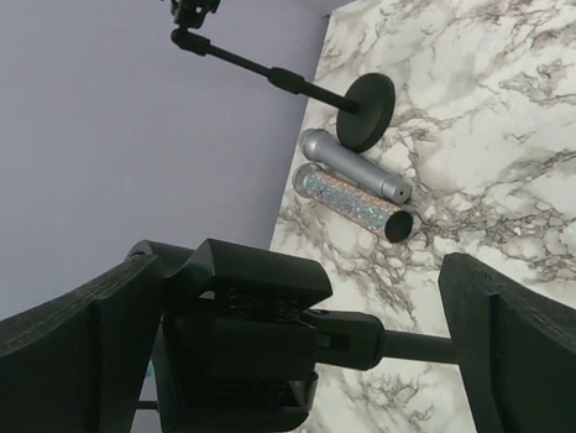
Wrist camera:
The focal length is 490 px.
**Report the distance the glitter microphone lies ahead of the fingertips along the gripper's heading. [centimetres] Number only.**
28.8

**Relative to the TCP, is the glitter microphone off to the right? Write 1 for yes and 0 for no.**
1

